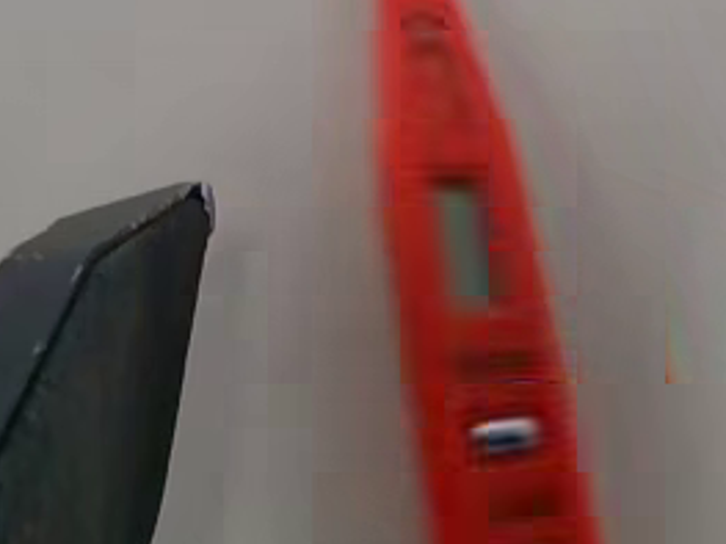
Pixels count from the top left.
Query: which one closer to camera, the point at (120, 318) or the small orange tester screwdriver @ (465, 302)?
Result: The point at (120, 318) is the nearer one.
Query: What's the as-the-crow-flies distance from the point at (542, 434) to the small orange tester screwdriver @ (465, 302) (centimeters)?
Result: The distance is about 1.7 cm.
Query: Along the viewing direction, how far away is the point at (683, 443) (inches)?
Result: Maybe 5.2 in.
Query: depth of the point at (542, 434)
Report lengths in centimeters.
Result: That's 11.9 cm.
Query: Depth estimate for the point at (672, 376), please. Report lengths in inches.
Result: The camera is 5.3 in from the point at (672, 376).
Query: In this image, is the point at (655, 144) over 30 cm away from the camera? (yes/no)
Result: no
